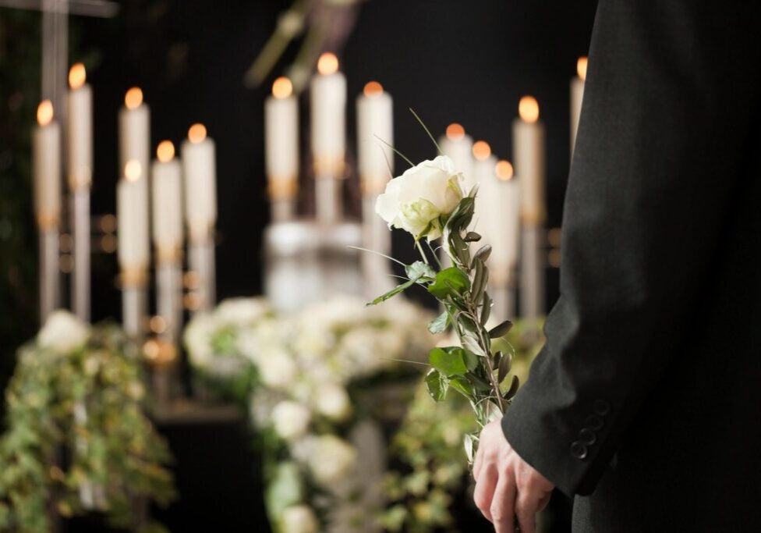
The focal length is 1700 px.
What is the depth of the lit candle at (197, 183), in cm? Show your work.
Edges: (198, 123), (200, 242)
Actual span ≈ 25.5 cm
Span in pixels = √((200 − 198)² + (242 − 123)²) = 119 px
Distance = focal length × actual span / span in pixels = 1700 × 25.5 / 119 = 364.3 cm
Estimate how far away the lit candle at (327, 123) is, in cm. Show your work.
Edges: (328, 52), (327, 177)
Actual span ≈ 26.1 cm
Span in pixels = √((328 − 327)² + (177 − 52)²) = 125 px
Distance = focal length × actual span / span in pixels = 1700 × 26.1 / 125 = 355.0 cm
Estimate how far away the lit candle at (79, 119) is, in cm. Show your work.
Edges: (79, 63), (79, 188)
Actual span ≈ 25.9 cm
Span in pixels = 188 − 63 = 125 px
Distance = focal length × actual span / span in pixels = 1700 × 25.9 / 125 = 352.2 cm
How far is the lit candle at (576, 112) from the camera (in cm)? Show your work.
Edges: (585, 56), (571, 155)
Actual span ≈ 20.7 cm
Span in pixels = √((585 − 571)² + (155 − 56)²) = 100 px
Distance = focal length × actual span / span in pixels = 1700 × 20.7 / 100 = 351.9 cm
